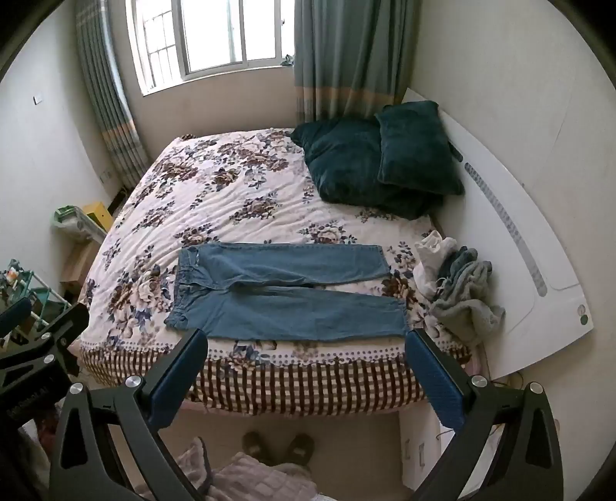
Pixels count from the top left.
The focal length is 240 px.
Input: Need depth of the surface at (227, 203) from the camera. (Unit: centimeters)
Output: 126.0
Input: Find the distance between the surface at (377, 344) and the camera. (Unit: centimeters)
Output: 81.4
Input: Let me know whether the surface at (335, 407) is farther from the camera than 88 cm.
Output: no
